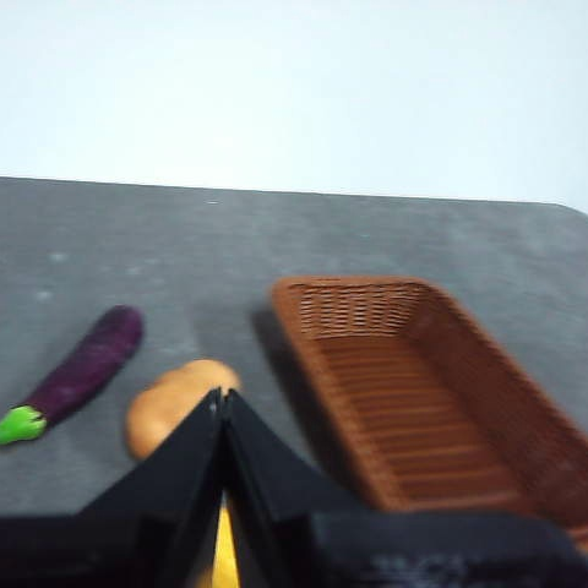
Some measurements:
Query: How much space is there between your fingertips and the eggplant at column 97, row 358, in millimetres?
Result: 321 millimetres
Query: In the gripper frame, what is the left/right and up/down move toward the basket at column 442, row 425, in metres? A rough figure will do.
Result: right: 0.19 metres / down: 0.21 metres
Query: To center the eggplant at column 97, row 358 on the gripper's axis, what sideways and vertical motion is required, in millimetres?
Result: left: 99 millimetres / down: 128 millimetres
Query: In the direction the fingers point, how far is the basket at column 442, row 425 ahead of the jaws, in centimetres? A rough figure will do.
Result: 30 centimetres
